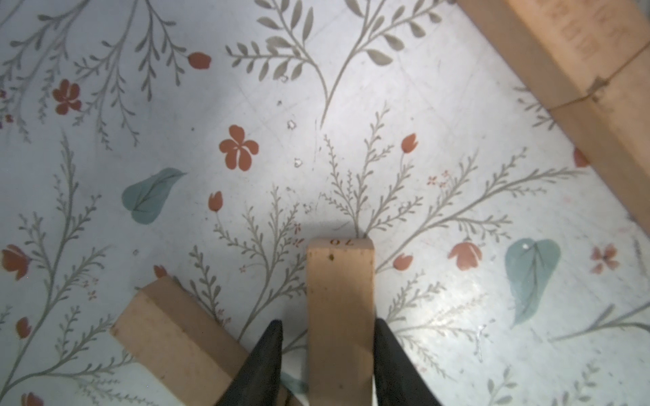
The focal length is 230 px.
Query: Specify the displacement of the fingertips to the tan block at (339, 281), resolved along the gripper's left-right, up-down and forward-back axes. I need it in cm. Use signs: + is left and up and forward.
Result: [-0.5, 2.8, -0.2]
